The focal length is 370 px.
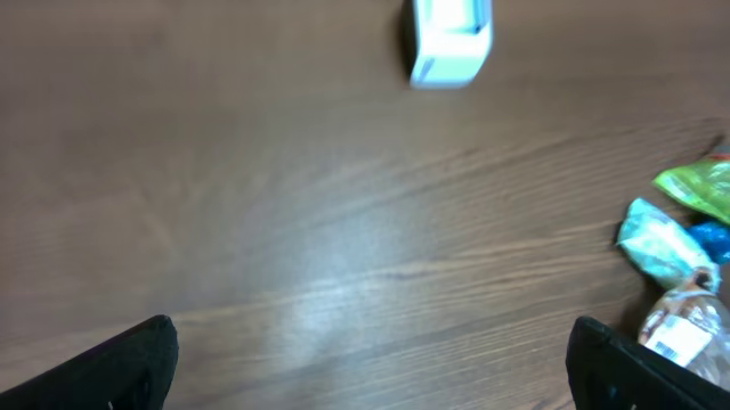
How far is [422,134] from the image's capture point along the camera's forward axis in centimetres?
44.2

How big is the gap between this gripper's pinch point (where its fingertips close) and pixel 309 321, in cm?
27.2

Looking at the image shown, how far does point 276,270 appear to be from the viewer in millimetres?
359

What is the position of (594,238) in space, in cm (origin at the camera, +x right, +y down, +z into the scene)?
(27.6, 4.0, 44.8)

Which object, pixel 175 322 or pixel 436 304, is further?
pixel 436 304

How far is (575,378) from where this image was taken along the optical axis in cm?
8.9

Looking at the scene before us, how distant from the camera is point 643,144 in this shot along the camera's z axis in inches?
20.28

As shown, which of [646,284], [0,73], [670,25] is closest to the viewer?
[0,73]

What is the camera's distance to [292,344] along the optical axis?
341 millimetres

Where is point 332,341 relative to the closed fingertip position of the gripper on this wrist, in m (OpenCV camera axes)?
(-0.033, 0.094, 0.254)

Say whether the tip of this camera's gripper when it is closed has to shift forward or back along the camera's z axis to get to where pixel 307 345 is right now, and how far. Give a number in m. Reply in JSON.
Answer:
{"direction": "forward", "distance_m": 0.248}

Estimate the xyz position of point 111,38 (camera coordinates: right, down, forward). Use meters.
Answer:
(-0.279, -0.183, 0.398)

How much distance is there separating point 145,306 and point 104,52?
0.902 ft

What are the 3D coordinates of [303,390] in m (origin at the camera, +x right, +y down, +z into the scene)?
(-0.058, 0.166, 0.332)

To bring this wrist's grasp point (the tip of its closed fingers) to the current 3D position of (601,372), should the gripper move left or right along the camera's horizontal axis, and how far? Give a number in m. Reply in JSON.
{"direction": "right", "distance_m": 0.051}

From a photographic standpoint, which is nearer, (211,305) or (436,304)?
(211,305)

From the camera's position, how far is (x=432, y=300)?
15.03 inches

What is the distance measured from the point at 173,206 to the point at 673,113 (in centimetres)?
68.7

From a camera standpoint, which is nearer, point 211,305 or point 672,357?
point 211,305

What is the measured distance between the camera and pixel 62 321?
0.309 meters

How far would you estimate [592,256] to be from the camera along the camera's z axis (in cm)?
43.9

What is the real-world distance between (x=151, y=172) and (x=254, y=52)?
0.590 ft

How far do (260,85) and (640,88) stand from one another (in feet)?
1.797

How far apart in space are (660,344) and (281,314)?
14.91 inches

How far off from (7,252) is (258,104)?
0.856 feet

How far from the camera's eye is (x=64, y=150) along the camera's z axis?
352 millimetres

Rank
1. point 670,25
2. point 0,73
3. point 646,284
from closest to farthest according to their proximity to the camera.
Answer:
point 0,73 → point 646,284 → point 670,25
